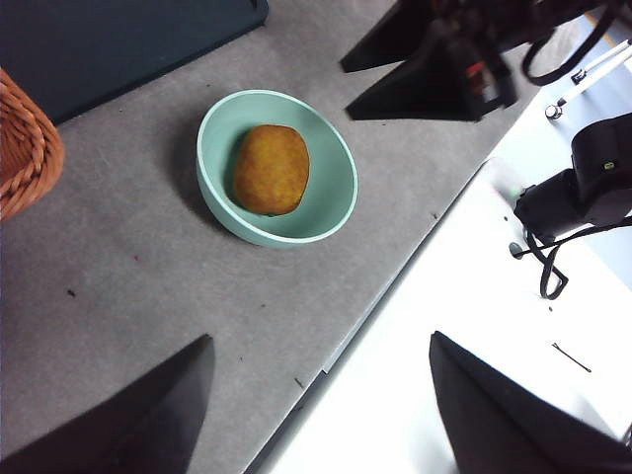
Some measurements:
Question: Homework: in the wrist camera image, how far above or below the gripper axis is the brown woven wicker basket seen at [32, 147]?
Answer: Up by 3.3 cm.

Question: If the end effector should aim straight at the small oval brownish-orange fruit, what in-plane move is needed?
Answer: Left by 3.8 cm, up by 0.1 cm.

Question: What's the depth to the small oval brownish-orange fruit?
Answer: 31.9 cm.

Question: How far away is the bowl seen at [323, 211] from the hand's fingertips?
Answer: 22.6 cm.

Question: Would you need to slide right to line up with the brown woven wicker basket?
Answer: No.

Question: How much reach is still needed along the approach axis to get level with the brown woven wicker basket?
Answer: 13.1 cm.

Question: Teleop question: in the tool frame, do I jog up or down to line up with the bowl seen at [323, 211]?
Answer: Down.

